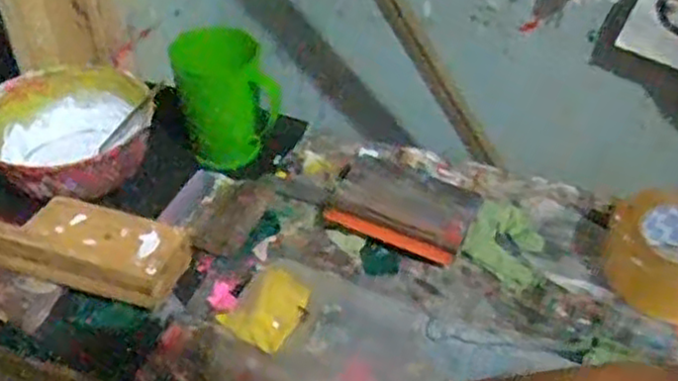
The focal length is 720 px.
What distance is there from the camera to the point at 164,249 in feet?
2.001

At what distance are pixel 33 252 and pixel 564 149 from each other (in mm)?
885

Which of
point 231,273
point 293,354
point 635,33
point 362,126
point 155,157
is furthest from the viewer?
point 362,126

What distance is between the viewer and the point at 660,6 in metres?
0.891

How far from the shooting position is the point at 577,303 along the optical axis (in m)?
0.640

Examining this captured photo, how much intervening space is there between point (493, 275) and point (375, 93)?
0.565 metres

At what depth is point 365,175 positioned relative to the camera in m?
0.721

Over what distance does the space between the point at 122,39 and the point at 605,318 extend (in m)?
0.710

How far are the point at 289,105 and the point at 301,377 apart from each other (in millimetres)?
719

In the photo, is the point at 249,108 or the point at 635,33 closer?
the point at 249,108

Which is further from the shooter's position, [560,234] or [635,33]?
[635,33]

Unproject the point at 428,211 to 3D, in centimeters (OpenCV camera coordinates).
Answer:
(8.7, 2.0, 69.8)

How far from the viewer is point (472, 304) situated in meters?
0.641

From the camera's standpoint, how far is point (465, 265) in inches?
26.81

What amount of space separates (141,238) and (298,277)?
140 millimetres

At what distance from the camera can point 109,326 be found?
24.37 inches

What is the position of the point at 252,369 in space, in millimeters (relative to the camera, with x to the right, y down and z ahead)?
(-71, 147, 586)

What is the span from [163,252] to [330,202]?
0.177 meters

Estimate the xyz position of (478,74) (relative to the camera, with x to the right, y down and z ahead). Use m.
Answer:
(0.221, -0.183, 1.135)

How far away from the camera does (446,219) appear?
69.9 centimetres

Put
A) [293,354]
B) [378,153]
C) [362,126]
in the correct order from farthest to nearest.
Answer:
1. [362,126]
2. [378,153]
3. [293,354]

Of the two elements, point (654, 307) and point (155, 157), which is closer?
point (654, 307)

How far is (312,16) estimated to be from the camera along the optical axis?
1.115 metres
